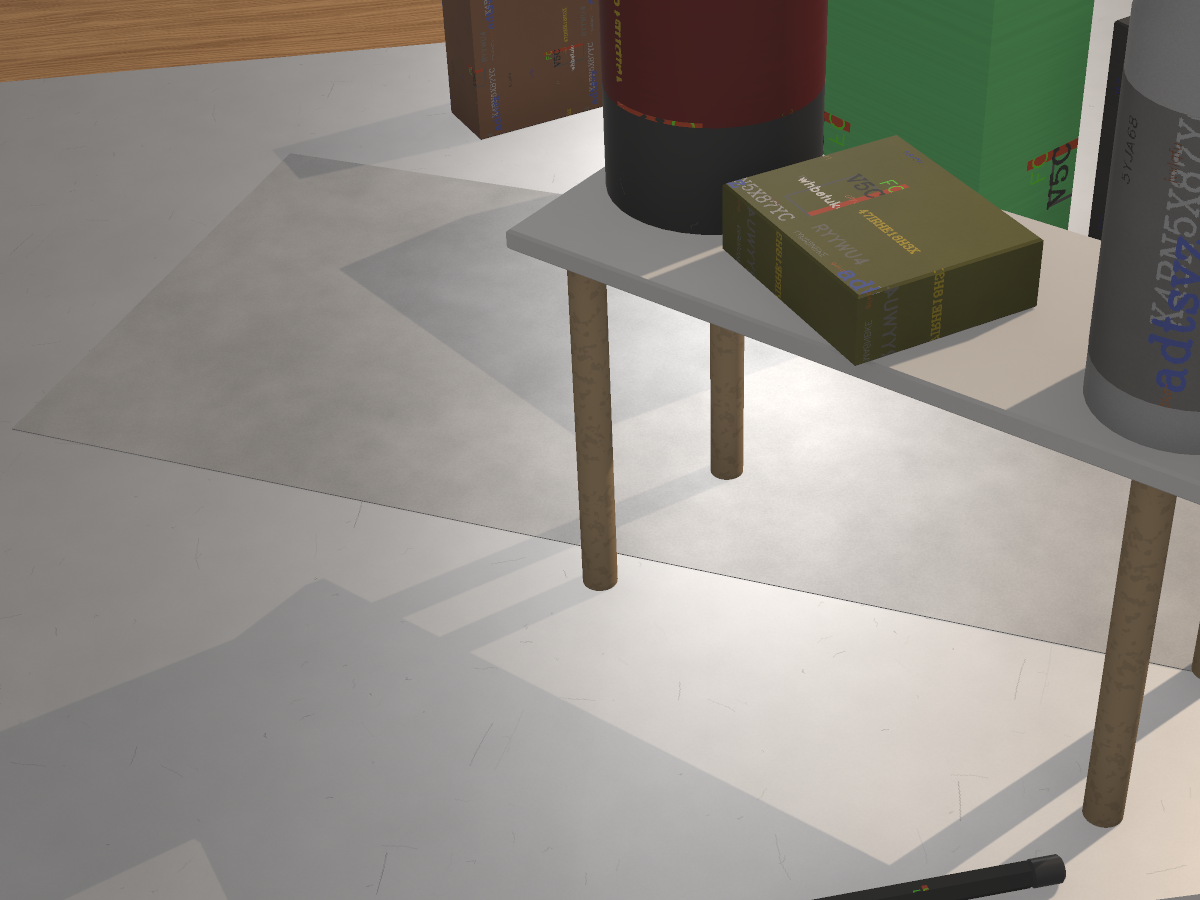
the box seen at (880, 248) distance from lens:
63 cm.
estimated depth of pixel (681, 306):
66 cm.
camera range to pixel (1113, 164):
56 cm.
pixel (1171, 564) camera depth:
77 cm.
